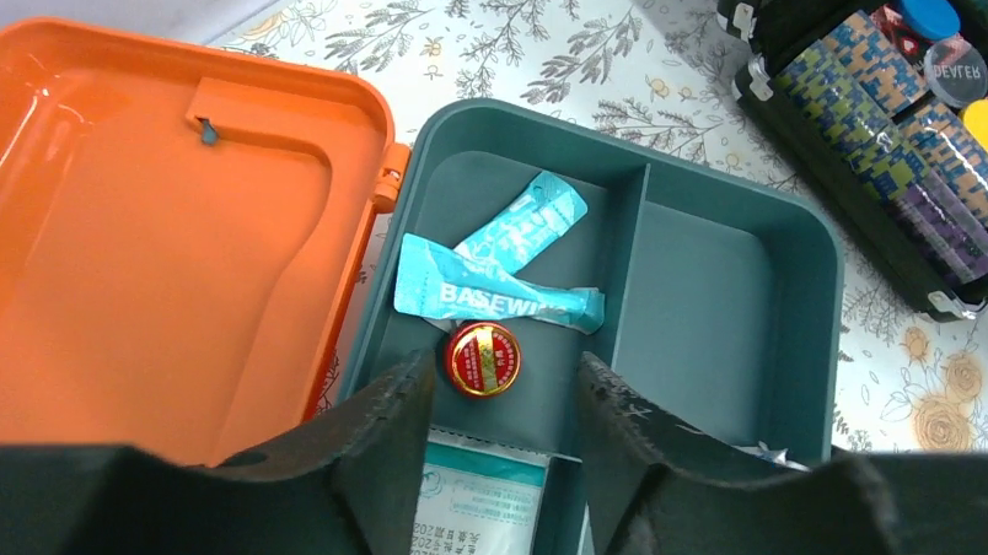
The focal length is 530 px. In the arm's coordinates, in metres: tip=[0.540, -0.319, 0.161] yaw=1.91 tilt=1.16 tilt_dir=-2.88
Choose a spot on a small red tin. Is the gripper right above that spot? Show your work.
Small red tin: at (482, 351)
Going straight down, the gripper lands at: (488, 374)
Error right in the picture: about -0.003 m
Error up in the picture: about 0.007 m
Picture right, in the arm's axes = (cos(yaw), sin(yaw)) = (cos(1.91), sin(1.91)) = (-0.333, 0.943)
Picture up, in the arm's axes = (-sin(yaw), cos(yaw)) = (-0.943, -0.333)
Move = error right * picture right + error up * picture up = -0.003 * (-0.333, 0.943) + 0.007 * (-0.943, -0.333) = (-0.006, -0.005) m
Goal = tip + move = (0.540, -0.319) + (-0.006, -0.005) = (0.534, -0.324) m
Distance to move = sqrt((-0.006)^2 + (-0.005)^2) = 0.008 m
Lined up (within 0.02 m)? 0.008 < 0.02, so yes
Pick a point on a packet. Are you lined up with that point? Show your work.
Packet: at (450, 287)
Going straight down, the gripper lands at: (488, 374)
Error right in the picture: about -0.014 m
Error up in the picture: about 0.027 m
Picture right, in the arm's axes = (cos(yaw), sin(yaw)) = (cos(1.91), sin(1.91)) = (-0.333, 0.943)
Picture up, in the arm's axes = (-sin(yaw), cos(yaw)) = (-0.943, -0.333)
Move = error right * picture right + error up * picture up = -0.014 * (-0.333, 0.943) + 0.027 * (-0.943, -0.333) = (-0.021, -0.022) m
Goal = tip + move = (0.540, -0.319) + (-0.021, -0.022) = (0.519, -0.341) m
Distance to move = sqrt((-0.021)^2 + (-0.022)^2) = 0.030 m
Lined up (within 0.02 m)? 0.030 >= 0.02, so no
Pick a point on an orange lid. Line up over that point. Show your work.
Orange lid: at (178, 230)
Going straight down, the gripper lands at: (488, 374)
Error right in the picture: about -0.115 m
Error up in the picture: about 0.056 m
Picture right, in the arm's axes = (cos(yaw), sin(yaw)) = (cos(1.91), sin(1.91)) = (-0.333, 0.943)
Picture up, in the arm's axes = (-sin(yaw), cos(yaw)) = (-0.943, -0.333)
Move = error right * picture right + error up * picture up = -0.115 * (-0.333, 0.943) + 0.056 * (-0.943, -0.333) = (-0.015, -0.127) m
Goal = tip + move = (0.540, -0.319) + (-0.015, -0.127) = (0.525, -0.446) m
Distance to move = sqrt((-0.015)^2 + (-0.127)^2) = 0.128 m
Lined up before the move (within 0.02 m)? 0.128 >= 0.02, so no
